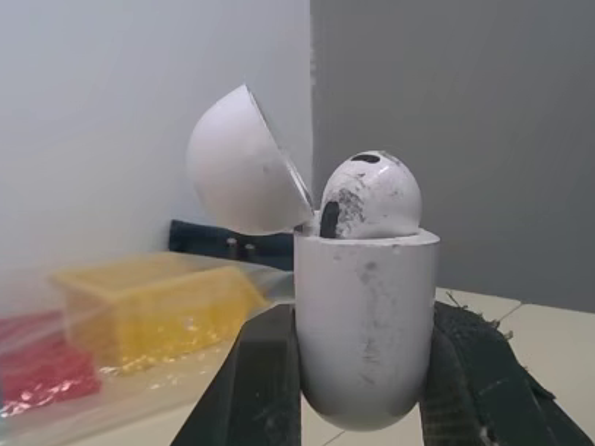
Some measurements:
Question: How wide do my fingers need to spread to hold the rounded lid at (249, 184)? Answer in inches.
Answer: 0.5 inches.

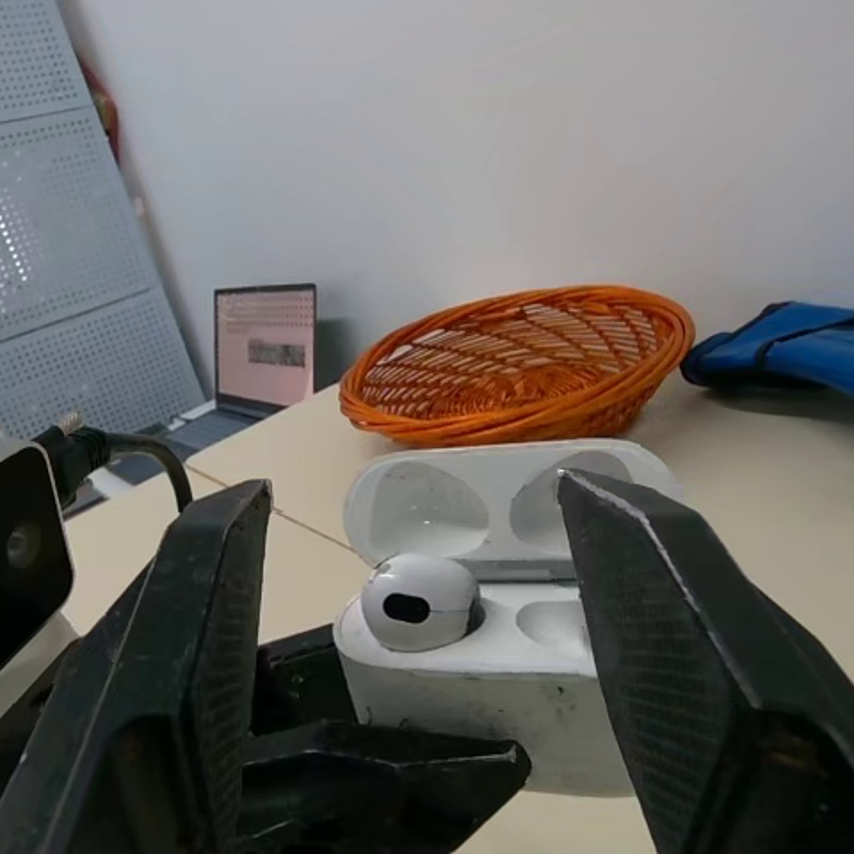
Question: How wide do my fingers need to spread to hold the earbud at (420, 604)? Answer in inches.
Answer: 0.7 inches.

